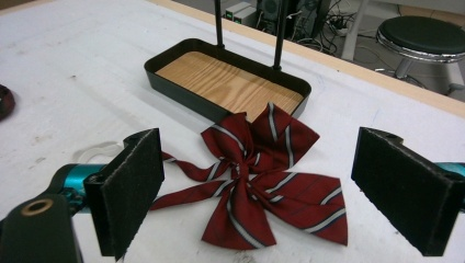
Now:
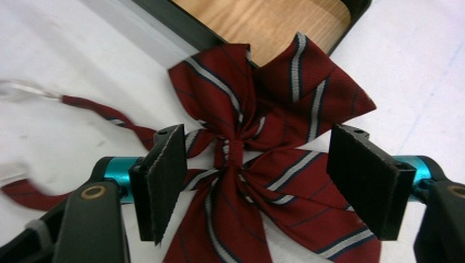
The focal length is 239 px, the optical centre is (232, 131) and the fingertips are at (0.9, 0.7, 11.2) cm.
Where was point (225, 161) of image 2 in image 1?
[237, 175]
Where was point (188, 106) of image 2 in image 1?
[213, 151]
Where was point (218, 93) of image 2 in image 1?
[231, 141]
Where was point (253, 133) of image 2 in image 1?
[254, 161]
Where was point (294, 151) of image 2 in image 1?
[281, 173]
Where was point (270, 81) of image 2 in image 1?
[259, 130]
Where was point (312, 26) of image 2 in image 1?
[282, 106]
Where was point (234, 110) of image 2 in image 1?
[240, 149]
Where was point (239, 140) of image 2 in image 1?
[245, 164]
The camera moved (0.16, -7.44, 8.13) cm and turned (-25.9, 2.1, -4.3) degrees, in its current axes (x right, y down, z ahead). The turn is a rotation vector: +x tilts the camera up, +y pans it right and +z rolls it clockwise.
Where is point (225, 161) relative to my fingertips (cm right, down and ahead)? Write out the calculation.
Match in image 1: (237, 175)
Lens distortion: small
With the camera's turn undone = (237, 175) rotated by (25.9, -2.1, 4.3) degrees = (229, 65)
Disparity in y = 65 - 161 = -96 px
Pixels from centre = 65 - 131 = -66 px
Depth = (focal length * move down - pixels from centre * move ahead) / disparity = (239 * (-7.44) - (-66) * 8.13) / (-96) = (-1778.16 - (-536.58)) / (-96) = -1241.58 / (-96) = 12.9 cm
Right of the camera = (x - centre x) * depth / focal length = (225 - 232) * 12.9 / 239 = -0.4 cm
Down from the camera = (y - centre y) * depth / focal length = (161 - 131) * 12.9 / 239 = 1.6 cm
Offset = (right, down, depth) - fingertips = (-0.4, 1.6, 12.9) - (0.9, 0.7, 11.2) = (-1.3, 0.9, 1.7) cm
Between the fingers? maybe
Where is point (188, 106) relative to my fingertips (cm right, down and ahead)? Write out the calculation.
Match in image 1: (213, 151)
Lens distortion: small
With the camera's turn undone = (213, 151) rotated by (25.9, -2.1, 4.3) degrees = (205, 37)
Disparity in y = 37 - 106 = -69 px
Pixels from centre = 37 - 131 = -94 px
Depth = (focal length * move down - pixels from centre * move ahead) / disparity = (239 * (-7.44) - (-94) * 8.13) / (-69) = (-1778.16 - (-764.22)) / (-69) = -1013.94 / (-69) = 14.7 cm
Right of the camera = (x - centre x) * depth / focal length = (188 - 232) * 14.7 / 239 = -2.7 cm
Down from the camera = (y - centre y) * depth / focal length = (106 - 131) * 14.7 / 239 = -1.5 cm
Offset = (right, down, depth) - fingertips = (-2.7, -1.5, 14.7) - (0.9, 0.7, 11.2) = (-3.6, -2.2, 3.5) cm
Between the fingers? no
